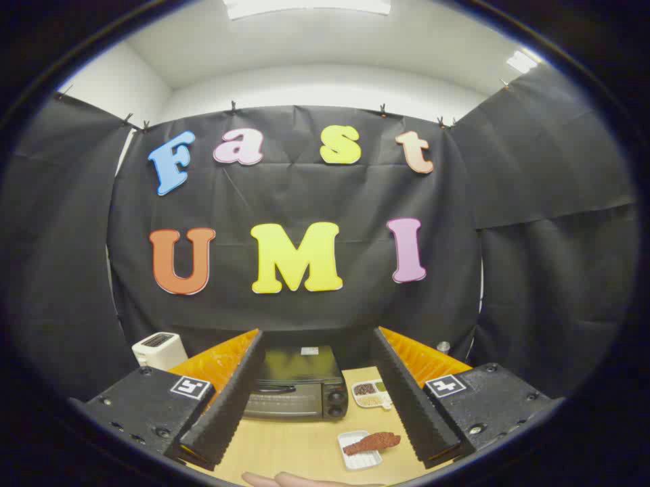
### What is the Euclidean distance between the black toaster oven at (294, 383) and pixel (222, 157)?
99.7cm.

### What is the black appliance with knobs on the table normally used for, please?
Baking, toasting or heating food

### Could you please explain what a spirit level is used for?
A spirit level is used to check whether a surface is perfectly horizontal or vertical.

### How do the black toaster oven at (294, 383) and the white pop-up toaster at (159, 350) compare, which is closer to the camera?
The black toaster oven.

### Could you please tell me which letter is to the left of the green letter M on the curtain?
The M is actually yellow rather than green, and the letter to its left is a U.

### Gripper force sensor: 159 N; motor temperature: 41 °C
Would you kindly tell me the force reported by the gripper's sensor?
The gripper's force sensor reports 159 N.

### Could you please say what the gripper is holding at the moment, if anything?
Nothing, its jaws are open

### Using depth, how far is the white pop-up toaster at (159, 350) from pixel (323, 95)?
155.3cm.

